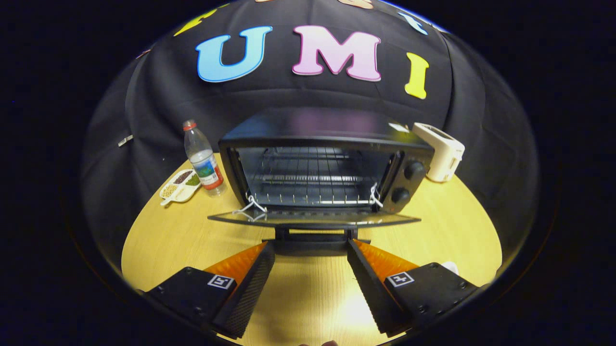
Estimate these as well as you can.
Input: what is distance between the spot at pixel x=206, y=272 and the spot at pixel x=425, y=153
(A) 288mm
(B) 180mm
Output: (A) 288mm
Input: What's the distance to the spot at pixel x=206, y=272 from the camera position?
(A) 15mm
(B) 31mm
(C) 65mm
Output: (C) 65mm
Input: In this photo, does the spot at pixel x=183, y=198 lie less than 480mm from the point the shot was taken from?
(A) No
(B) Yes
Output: (B) Yes
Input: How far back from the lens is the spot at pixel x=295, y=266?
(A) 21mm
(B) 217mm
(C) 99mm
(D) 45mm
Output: (B) 217mm
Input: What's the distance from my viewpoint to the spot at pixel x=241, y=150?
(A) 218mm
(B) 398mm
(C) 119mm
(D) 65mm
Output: (A) 218mm
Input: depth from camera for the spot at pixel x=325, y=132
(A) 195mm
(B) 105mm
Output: (A) 195mm
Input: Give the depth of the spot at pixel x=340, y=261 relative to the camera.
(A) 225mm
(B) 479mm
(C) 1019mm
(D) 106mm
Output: (A) 225mm
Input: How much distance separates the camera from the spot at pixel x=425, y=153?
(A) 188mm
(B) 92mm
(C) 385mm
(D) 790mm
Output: (A) 188mm
